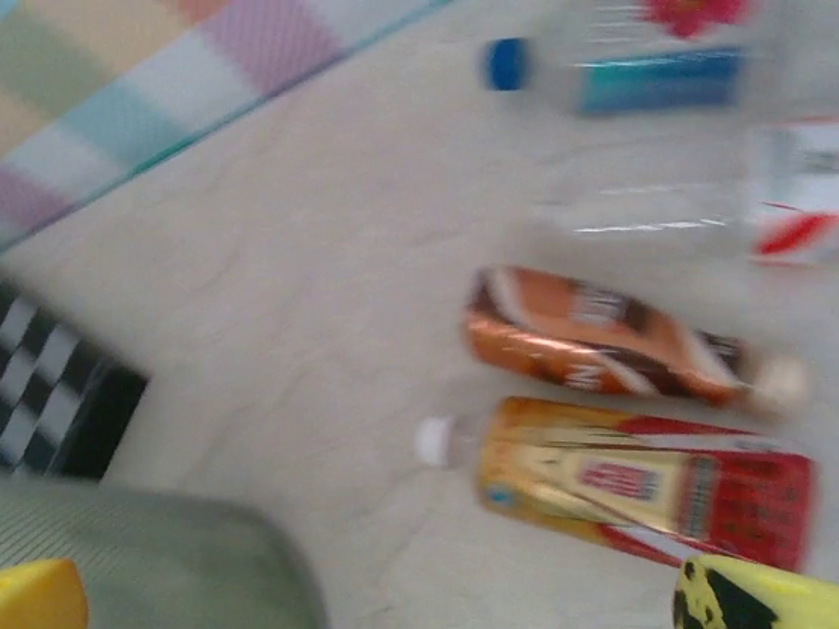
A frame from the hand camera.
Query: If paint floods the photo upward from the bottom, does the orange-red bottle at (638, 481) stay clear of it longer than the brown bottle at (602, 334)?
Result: no
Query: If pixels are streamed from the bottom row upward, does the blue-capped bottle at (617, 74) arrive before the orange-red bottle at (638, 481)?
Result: no
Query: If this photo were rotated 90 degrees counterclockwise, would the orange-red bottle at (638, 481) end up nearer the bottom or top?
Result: top
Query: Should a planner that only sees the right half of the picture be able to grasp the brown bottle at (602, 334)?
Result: yes
